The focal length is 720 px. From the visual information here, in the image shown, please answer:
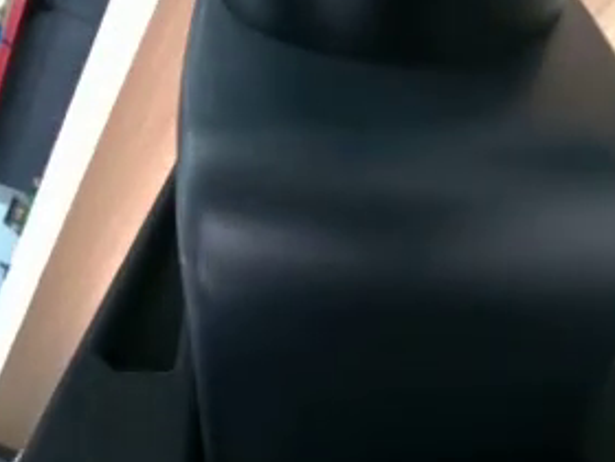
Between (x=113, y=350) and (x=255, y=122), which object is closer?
(x=255, y=122)

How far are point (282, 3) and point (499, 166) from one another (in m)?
0.02

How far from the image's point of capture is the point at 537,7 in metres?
0.06

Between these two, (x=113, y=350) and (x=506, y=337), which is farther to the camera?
(x=113, y=350)

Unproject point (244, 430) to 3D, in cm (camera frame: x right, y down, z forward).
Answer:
(-0.6, 1.9, 6.9)

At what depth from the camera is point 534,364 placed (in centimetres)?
6.3

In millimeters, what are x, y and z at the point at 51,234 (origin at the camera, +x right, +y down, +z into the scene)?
(-147, 2, 415)

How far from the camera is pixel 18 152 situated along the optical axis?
7.434 ft

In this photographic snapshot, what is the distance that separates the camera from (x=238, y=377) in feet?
0.21

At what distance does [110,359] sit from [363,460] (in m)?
0.03

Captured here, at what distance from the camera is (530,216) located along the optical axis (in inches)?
2.20

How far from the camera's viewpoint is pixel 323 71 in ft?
0.20

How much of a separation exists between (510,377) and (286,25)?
3.6cm

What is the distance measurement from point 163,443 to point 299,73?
4.0 cm

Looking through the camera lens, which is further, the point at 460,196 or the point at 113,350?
the point at 113,350

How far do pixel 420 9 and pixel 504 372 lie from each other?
0.03 metres

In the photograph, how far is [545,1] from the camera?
0.06 m

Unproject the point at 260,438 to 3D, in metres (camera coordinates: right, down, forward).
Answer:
(-0.004, 0.020, 0.070)

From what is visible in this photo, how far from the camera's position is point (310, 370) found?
0.208ft

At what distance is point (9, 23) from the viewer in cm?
185.1

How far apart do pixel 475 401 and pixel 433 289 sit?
1.5 cm
